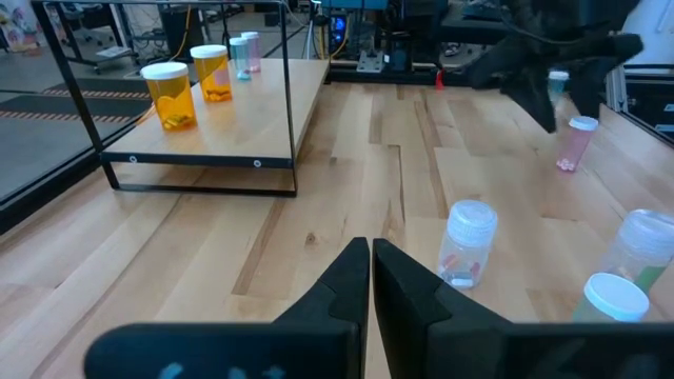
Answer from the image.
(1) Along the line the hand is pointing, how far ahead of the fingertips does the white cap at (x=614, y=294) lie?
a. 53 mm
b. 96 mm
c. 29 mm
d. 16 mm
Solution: a
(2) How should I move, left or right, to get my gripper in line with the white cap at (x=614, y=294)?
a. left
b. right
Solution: b
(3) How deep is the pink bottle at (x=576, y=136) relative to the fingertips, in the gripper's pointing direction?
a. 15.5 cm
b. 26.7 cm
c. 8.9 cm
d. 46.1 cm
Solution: b
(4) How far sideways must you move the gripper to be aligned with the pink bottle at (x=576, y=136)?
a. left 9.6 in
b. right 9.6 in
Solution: b
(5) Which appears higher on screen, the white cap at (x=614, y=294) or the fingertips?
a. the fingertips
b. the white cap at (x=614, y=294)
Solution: a
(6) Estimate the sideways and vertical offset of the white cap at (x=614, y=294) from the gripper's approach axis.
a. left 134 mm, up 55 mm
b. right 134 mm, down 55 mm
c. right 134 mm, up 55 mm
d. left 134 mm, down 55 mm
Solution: b
